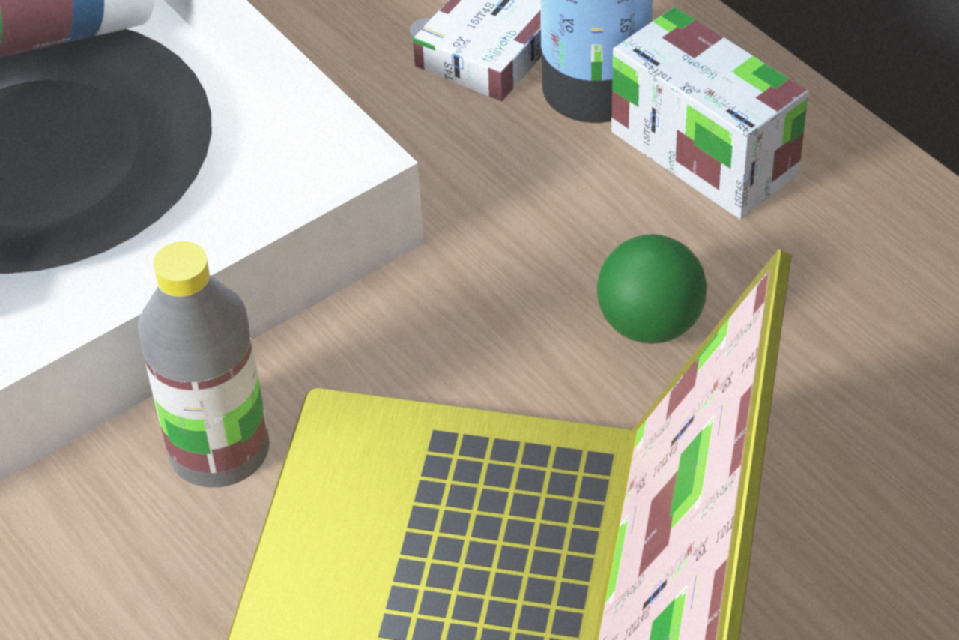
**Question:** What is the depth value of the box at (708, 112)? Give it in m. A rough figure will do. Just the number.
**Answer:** 1.4

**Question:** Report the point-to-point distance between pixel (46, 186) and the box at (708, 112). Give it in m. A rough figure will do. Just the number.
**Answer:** 0.5

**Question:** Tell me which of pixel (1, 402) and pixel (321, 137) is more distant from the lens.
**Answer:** pixel (321, 137)

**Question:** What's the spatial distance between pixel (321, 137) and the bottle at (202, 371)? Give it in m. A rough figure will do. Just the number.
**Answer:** 0.3

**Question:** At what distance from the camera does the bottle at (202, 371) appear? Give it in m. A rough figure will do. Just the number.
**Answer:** 1.2

